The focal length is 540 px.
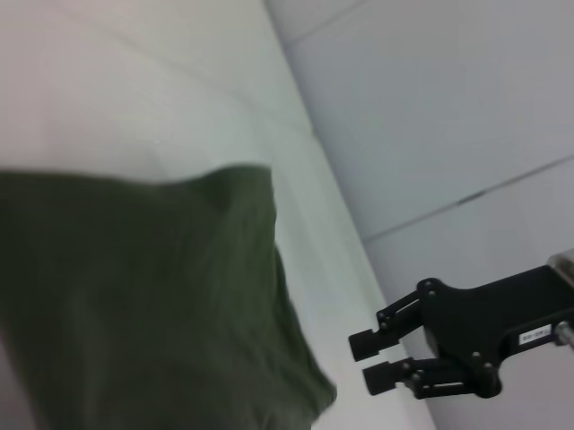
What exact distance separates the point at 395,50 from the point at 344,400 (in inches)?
21.51

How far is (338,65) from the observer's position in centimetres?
89.6

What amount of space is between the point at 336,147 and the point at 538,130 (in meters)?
0.298

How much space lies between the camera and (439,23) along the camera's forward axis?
2.722ft

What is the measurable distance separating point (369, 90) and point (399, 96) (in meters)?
0.050

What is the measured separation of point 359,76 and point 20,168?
2.160 feet

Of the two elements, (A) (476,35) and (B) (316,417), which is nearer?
(B) (316,417)

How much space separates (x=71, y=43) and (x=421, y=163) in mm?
573

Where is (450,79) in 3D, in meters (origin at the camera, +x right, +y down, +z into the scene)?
(0.254, -0.208, 0.825)

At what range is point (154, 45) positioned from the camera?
1.742ft

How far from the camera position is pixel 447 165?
2.724ft

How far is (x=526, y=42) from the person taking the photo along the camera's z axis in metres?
0.783

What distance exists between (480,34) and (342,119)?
0.776ft

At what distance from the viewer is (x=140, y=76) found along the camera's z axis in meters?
0.483

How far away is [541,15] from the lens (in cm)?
77.4

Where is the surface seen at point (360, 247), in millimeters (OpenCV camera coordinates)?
(124, 47, 853)

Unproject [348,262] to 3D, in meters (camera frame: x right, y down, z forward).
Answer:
(0.096, 0.064, 0.774)

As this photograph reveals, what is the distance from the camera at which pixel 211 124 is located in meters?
0.567

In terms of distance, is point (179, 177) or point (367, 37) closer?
point (179, 177)

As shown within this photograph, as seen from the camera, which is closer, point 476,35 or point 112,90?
point 112,90

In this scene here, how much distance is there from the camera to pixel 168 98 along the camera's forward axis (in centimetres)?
51.0
